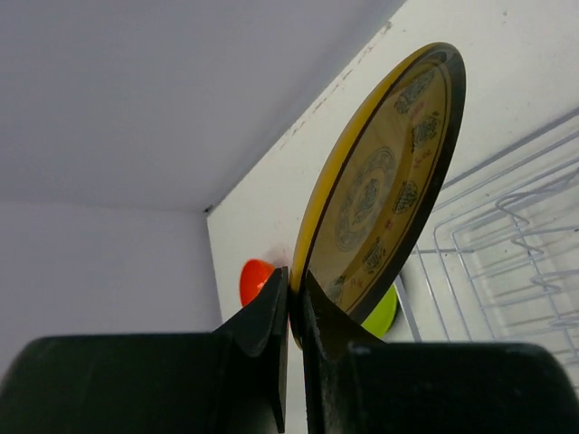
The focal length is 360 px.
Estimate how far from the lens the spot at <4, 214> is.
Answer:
roughly 73.0 centimeters
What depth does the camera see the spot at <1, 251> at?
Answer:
roughly 70.2 centimeters
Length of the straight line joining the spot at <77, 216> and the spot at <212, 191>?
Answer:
roughly 31.0 centimeters
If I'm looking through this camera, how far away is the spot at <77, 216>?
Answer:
roughly 80.8 centimeters
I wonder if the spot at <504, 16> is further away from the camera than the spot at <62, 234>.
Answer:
no
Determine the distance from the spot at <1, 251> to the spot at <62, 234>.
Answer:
roughly 11.0 centimeters
